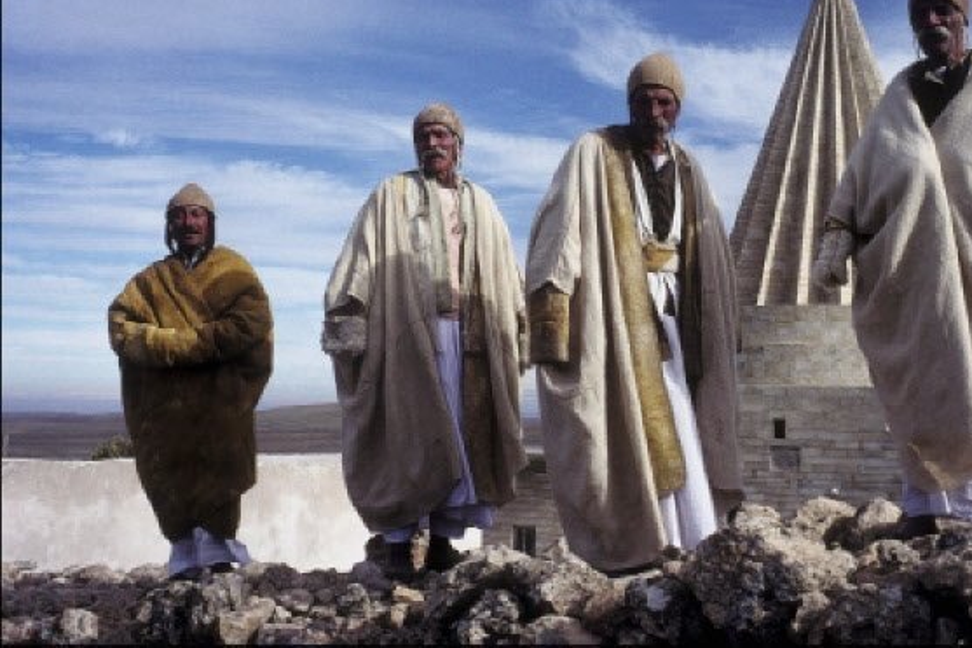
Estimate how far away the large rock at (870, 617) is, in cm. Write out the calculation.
Edges: (815, 618), (933, 618)
Physical size: about 27.4 cm
Apparent size = 933 - 815 = 118 px
Focal length: about 1100 px
Depth = focal length * physical size / apparent size = 1100 * 27.4 / 118 = 255.4 cm
